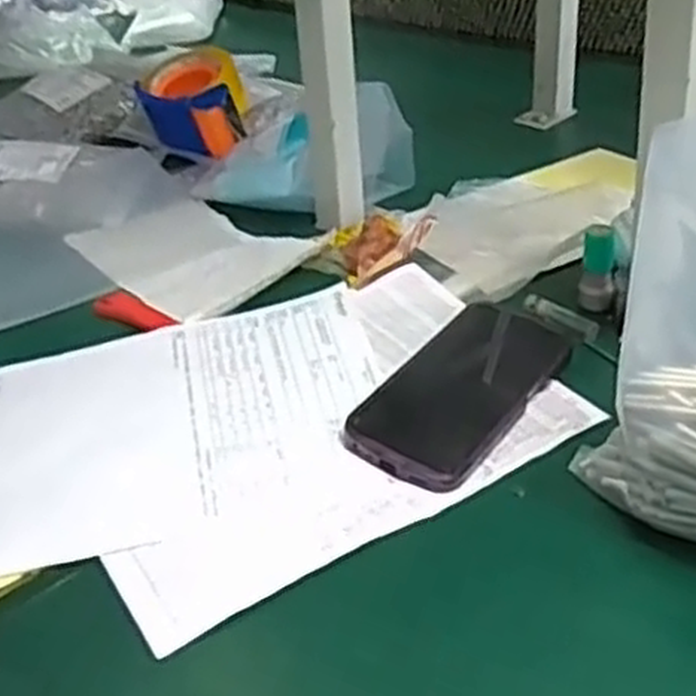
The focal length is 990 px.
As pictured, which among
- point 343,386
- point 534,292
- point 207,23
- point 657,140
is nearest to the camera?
point 657,140

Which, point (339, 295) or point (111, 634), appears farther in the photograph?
point (339, 295)

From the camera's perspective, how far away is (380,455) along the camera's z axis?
572 mm

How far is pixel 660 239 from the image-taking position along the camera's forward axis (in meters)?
0.45

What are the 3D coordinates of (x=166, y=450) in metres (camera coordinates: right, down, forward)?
(-0.109, 0.061, 0.602)

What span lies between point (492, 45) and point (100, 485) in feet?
3.20

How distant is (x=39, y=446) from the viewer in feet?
2.06

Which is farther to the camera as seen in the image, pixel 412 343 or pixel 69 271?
pixel 69 271

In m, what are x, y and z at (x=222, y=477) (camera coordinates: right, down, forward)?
(-0.072, 0.074, 0.578)

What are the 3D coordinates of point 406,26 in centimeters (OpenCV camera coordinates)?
(8.6, -47.9, 143.9)

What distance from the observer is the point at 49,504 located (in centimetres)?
57.5

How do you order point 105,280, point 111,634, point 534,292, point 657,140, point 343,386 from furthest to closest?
point 105,280
point 534,292
point 343,386
point 111,634
point 657,140

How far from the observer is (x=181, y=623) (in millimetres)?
499

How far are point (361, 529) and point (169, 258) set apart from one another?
0.39 metres

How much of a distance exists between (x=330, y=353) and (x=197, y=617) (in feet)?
0.73

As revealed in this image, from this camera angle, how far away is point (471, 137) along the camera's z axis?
106.6 centimetres

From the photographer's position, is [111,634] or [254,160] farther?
[254,160]

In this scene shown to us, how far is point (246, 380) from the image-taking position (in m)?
0.66

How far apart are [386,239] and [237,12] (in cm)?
104.6

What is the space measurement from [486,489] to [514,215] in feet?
1.07

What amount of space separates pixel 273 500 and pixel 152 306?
0.27 m

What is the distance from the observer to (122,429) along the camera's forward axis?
0.62 m

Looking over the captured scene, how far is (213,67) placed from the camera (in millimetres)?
1041
